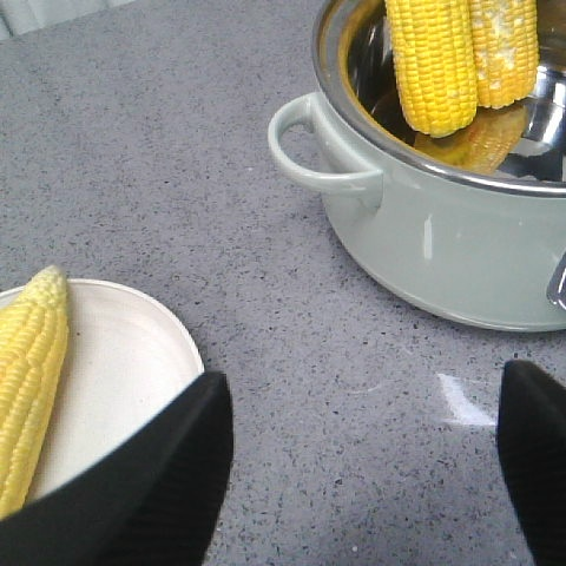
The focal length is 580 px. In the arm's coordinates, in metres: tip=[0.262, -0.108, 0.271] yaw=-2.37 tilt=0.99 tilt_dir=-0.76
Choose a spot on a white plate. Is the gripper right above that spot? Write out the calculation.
White plate: pixel (132, 356)
Spot straight below the gripper: (372, 563)
Gap right in the picture ≈ -0.142 m
Gap up in the picture ≈ 0.108 m
Picture right, in the arm's axes = (cos(yaw), sin(yaw)) = (cos(-2.37), sin(-2.37)) = (-0.717, -0.697)
Picture up, in the arm's axes = (-sin(yaw), cos(yaw)) = (0.697, -0.717)
Move = gap right · picture right + gap up · picture up = -0.142 · (-0.717, -0.697) + 0.108 · (0.697, -0.717) = (0.177, 0.022) m
Goal = tip + move = (0.262, -0.108) + (0.177, 0.022) = (0.439, -0.086) m
Length of the move = √(0.177² + 0.022²) = 0.178 m
Lined up (within 0.02 m)? 0.178 ≥ 0.02, so no
